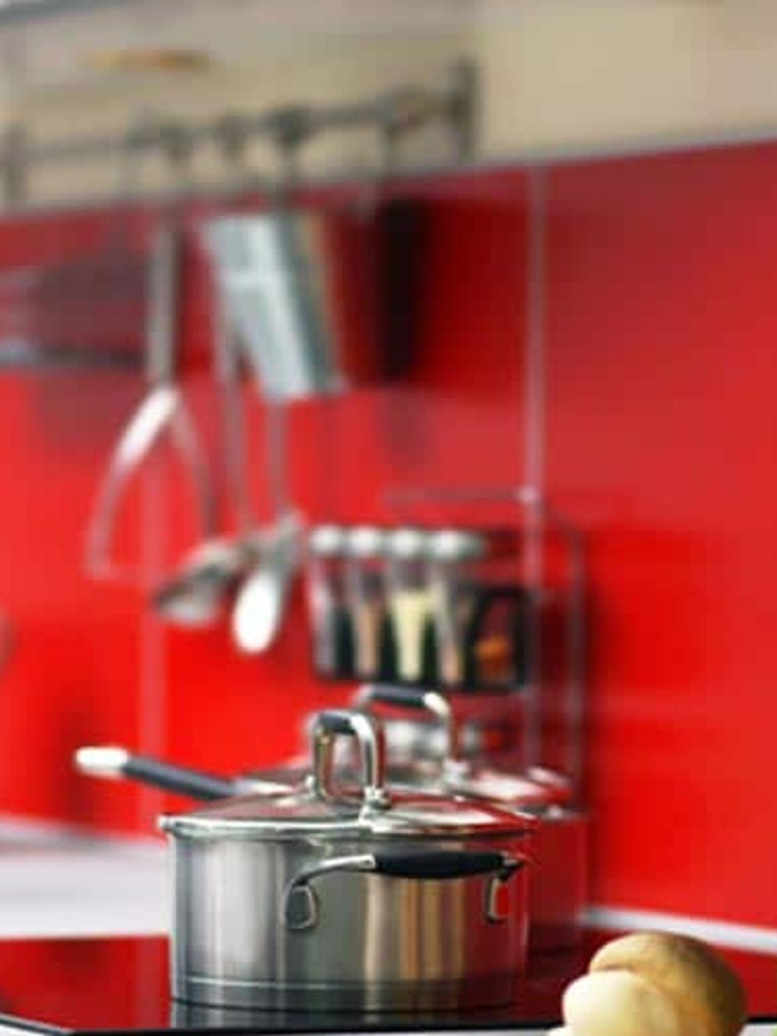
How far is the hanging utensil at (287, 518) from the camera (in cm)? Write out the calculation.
Opposite edges: (291, 404), (250, 655)
Physical size ~ 15.5 cm
Size in pixels = sqrt((291 - 250)**2 + (655 - 404)**2) = 254 px
Focal length ~ 5080 px
Depth = focal length * physical size / size in pixels = 5080 * 15.5 / 254 = 310.0 cm
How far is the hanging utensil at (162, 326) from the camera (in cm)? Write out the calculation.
Opposite edges: (168, 127), (127, 577)
Physical size ~ 28.7 cm
Size in pixels = sqrt((168 - 127)**2 + (577 - 127)**2) = 452 px
Depth = focal length * physical size / size in pixels = 5080 * 28.7 / 452 = 322.6 cm
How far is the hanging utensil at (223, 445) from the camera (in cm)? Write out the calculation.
Opposite edges: (204, 133), (204, 628)
Physical size ~ 30.9 cm
Size in pixels = 628 - 133 = 495 px
Depth = focal length * physical size / size in pixels = 5080 * 30.9 / 495 = 317.1 cm
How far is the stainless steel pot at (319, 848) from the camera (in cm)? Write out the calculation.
Opposite edges: (159, 827), (532, 827)
Physical size ~ 17.2 cm
Size in pixels = 532 - 159 = 373 px
Depth = focal length * physical size / size in pixels = 5080 * 17.2 / 373 = 234.3 cm
